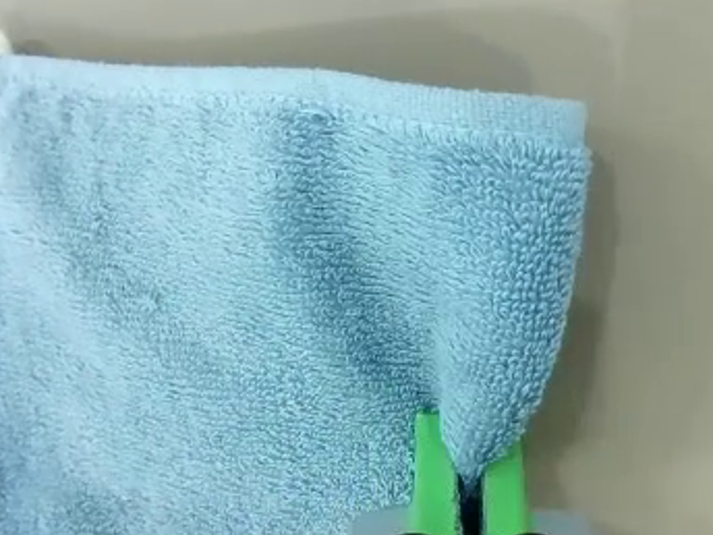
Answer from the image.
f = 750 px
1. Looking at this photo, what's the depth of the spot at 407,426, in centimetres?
14.9 centimetres.
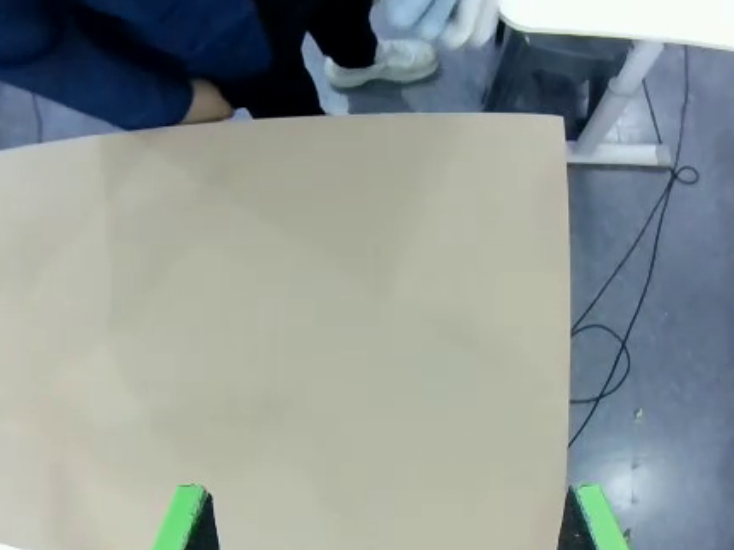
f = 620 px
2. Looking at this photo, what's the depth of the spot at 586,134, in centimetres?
145.7 centimetres.
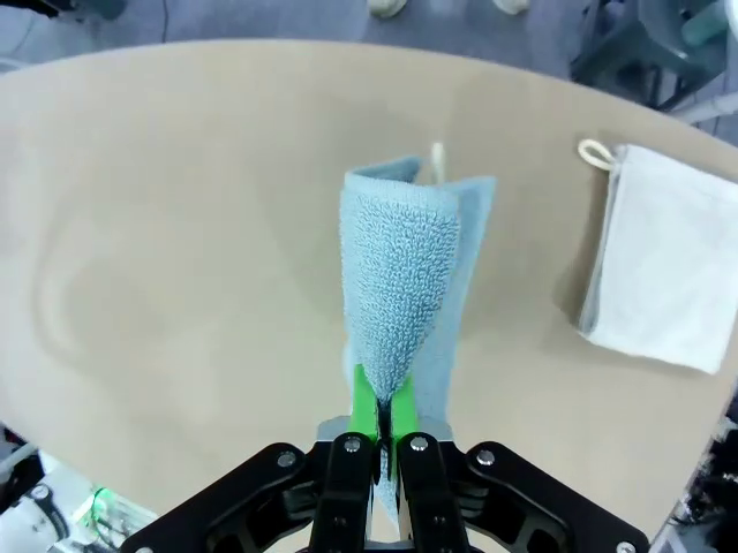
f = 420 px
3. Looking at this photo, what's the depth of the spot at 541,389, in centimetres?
36.0 centimetres.
